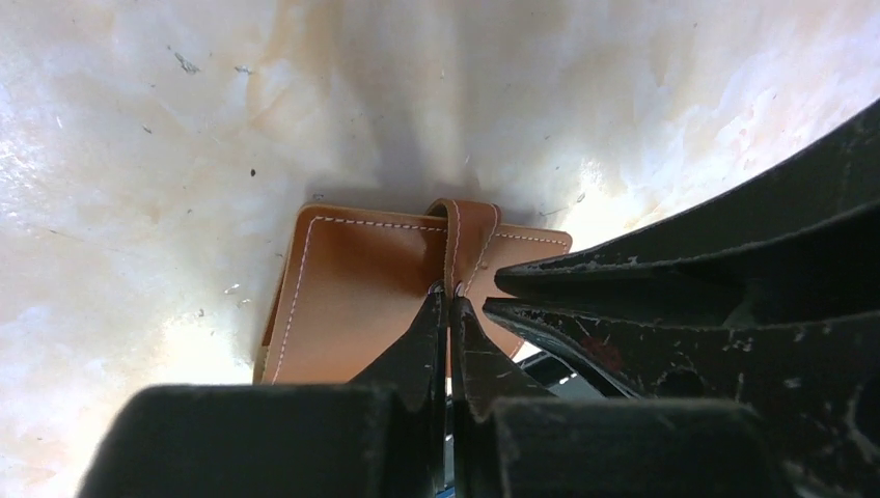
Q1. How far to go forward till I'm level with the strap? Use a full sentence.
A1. Projected onto the approach axis, the distance from the fingertips to the strap comes to 0.020 m.

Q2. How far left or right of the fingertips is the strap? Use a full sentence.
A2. The side offset from the fingertips to the strap works out to 0.009 m right.

